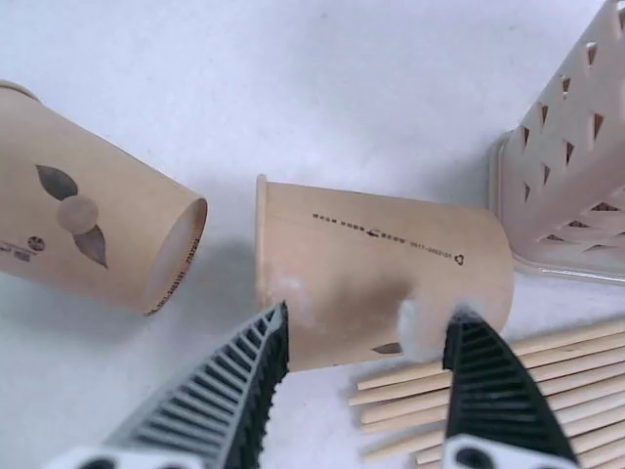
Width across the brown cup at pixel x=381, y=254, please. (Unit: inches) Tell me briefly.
To fit around the brown cup at pixel x=381, y=254, the fingers should spread 2.1 in.
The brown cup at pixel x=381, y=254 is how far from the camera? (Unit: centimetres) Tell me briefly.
Measured from the camera, the brown cup at pixel x=381, y=254 is 13.6 cm away.
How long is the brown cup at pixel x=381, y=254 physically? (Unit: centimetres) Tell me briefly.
The longest visible dimension of the brown cup at pixel x=381, y=254 is 8.3 cm.
